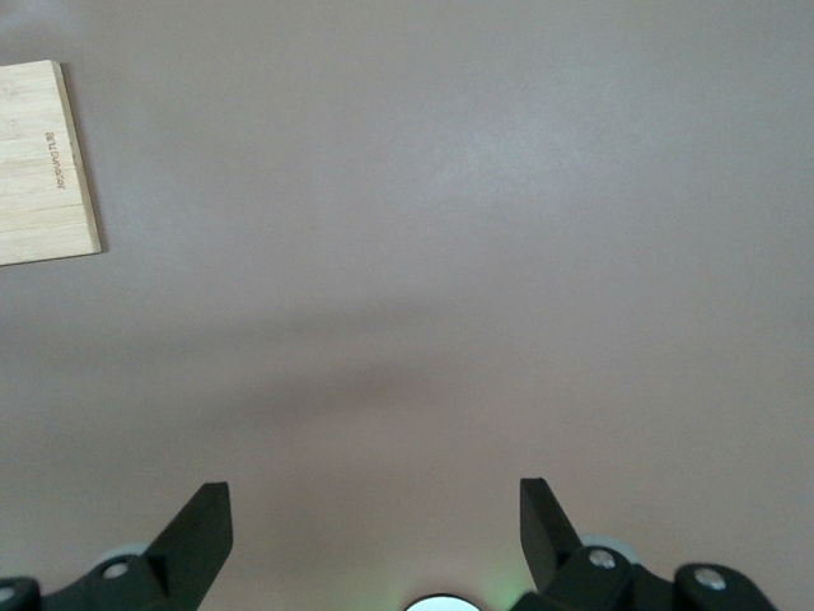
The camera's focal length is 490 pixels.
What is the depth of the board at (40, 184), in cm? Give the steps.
True size ≈ 23.9 cm
Edge pixels: (26, 64), (50, 258)
Apparent size = √((50 − 26)² + (258 − 64)²) = 195 px
Depth = focal length × true size ÷ apparent size = 490 × 23.9 ÷ 195 = 60.1 cm
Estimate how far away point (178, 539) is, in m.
0.117
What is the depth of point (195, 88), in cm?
61.2
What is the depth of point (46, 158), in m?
0.619
